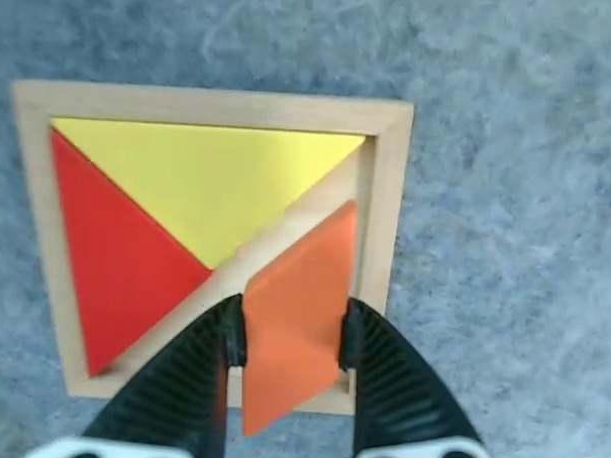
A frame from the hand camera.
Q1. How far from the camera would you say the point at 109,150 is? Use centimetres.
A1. 14.3

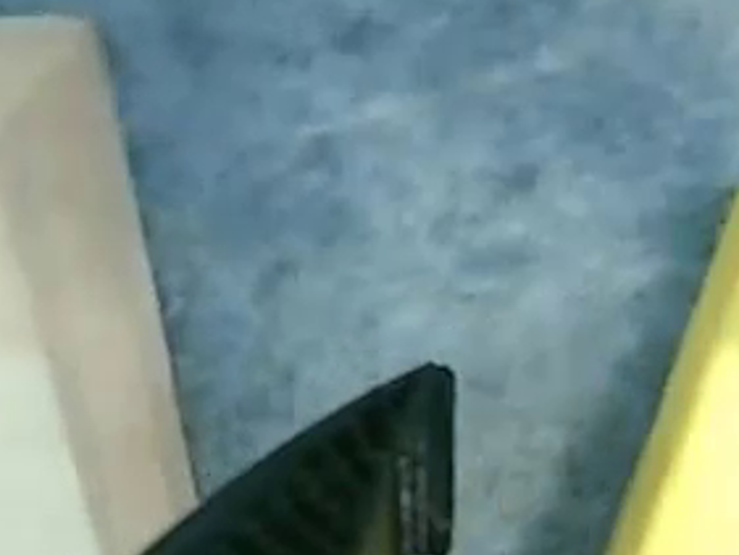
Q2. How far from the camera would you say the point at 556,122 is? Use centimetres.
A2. 12.2

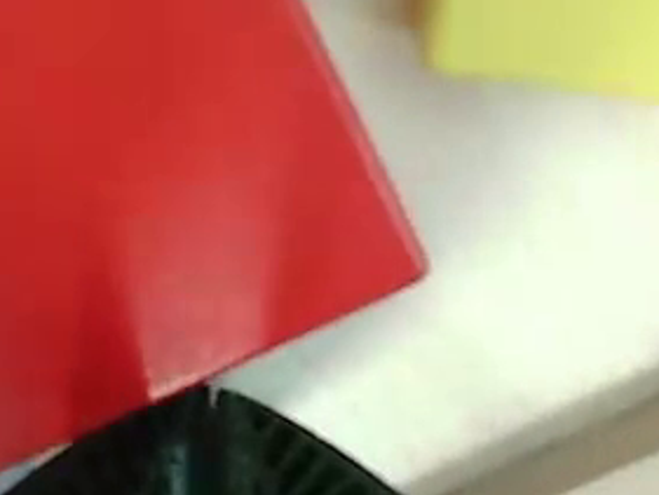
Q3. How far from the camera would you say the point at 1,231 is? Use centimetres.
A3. 10.3

